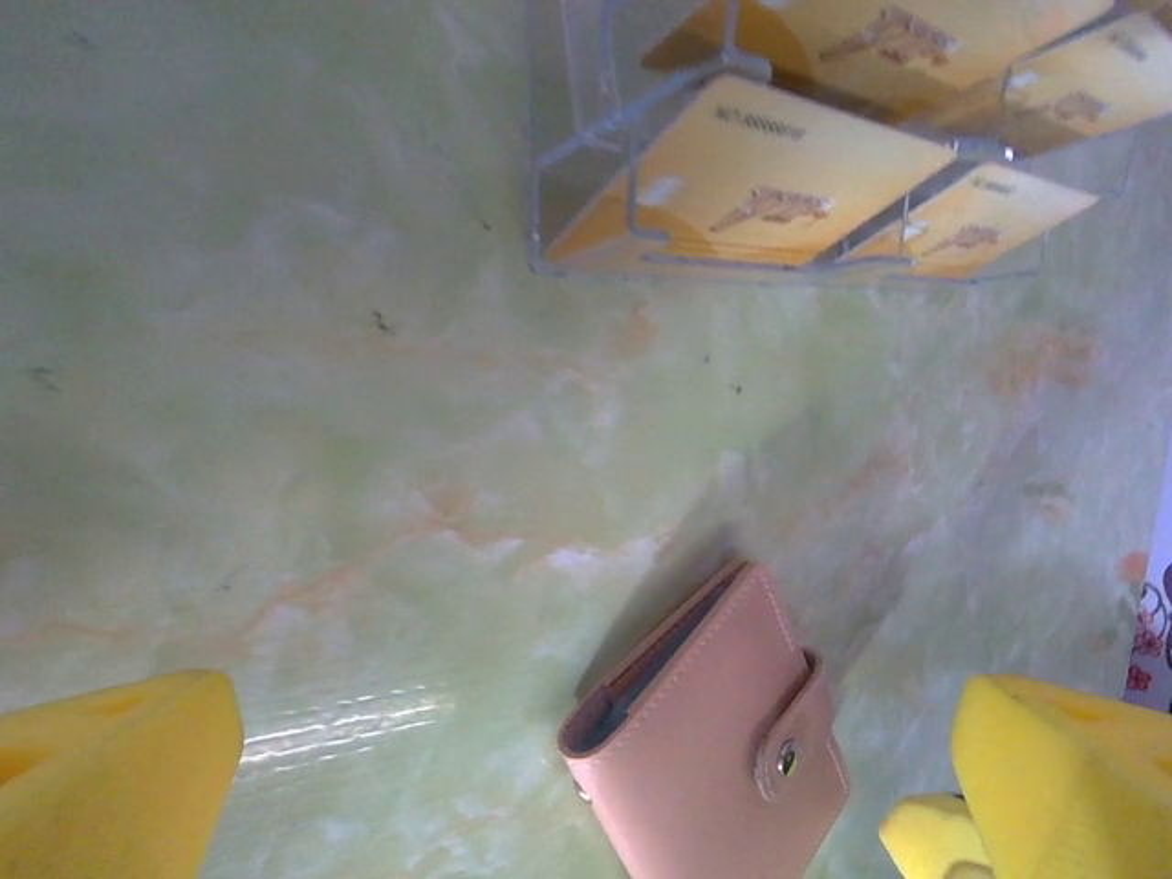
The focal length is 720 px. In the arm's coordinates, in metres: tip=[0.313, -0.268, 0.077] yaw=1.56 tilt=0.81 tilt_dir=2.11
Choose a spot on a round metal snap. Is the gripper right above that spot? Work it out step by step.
Round metal snap: pixel (788, 759)
Going straight down, the gripper lands at: (386, 558)
Offset right in the picture ≈ 0.113 m
Offset up in the picture ≈ -0.078 m
Picture right, in the arm's axes = (cos(yaw), sin(yaw)) = (cos(1.56), sin(1.56)) = (0.011, 1.000)
Picture up, in the arm's axes = (-sin(yaw), cos(yaw)) = (-1.000, 0.011)
Move = offset right × picture right + offset up × picture up = 0.113 × (0.011, 1.000) + (-0.078) × (-1.000, 0.011) = (0.079, 0.112) m
Target = tip + move = (0.313, -0.268) + (0.079, 0.112) = (0.392, -0.156) m
Distance to move = √(0.079² + 0.112²) = 0.137 m
Lined up (within 0.02 m)? 0.137 ≥ 0.02, so no
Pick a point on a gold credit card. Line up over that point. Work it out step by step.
Gold credit card: pixel (762, 174)
Going straight down, the gripper lands at: (386, 558)
Offset right in the picture ≈ 0.065 m
Offset up in the picture ≈ 0.077 m
Picture right, in the arm's axes = (cos(yaw), sin(yaw)) = (cos(1.56), sin(1.56)) = (0.011, 1.000)
Picture up, in the arm's axes = (-sin(yaw), cos(yaw)) = (-1.000, 0.011)
Move = offset right × picture right + offset up × picture up = 0.065 × (0.011, 1.000) + 0.077 × (-1.000, 0.011) = (-0.076, 0.066) m
Target = tip + move = (0.313, -0.268) + (-0.076, 0.066) = (0.237, -0.202) m
Distance to move = √((-0.076)² + 0.066²) = 0.101 m
Lined up before the move (within 0.02 m)? 0.101 ≥ 0.02, so no
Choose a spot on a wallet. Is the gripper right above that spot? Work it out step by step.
Wallet: pixel (702, 755)
Going straight down, the gripper lands at: (386, 558)
Offset right in the picture ≈ 0.078 m
Offset up in the picture ≈ -0.064 m
Picture right, in the arm's axes = (cos(yaw), sin(yaw)) = (cos(1.56), sin(1.56)) = (0.011, 1.000)
Picture up, in the arm's axes = (-sin(yaw), cos(yaw)) = (-1.000, 0.011)
Move = offset right × picture right + offset up × picture up = 0.078 × (0.011, 1.000) + (-0.064) × (-1.000, 0.011) = (0.065, 0.077) m
Target = tip + move = (0.313, -0.268) + (0.065, 0.077) = (0.378, -0.191) m
Distance to move = √(0.065² + 0.077²) = 0.101 m
Lined up (within 0.02 m)? 0.101 ≥ 0.02, so no
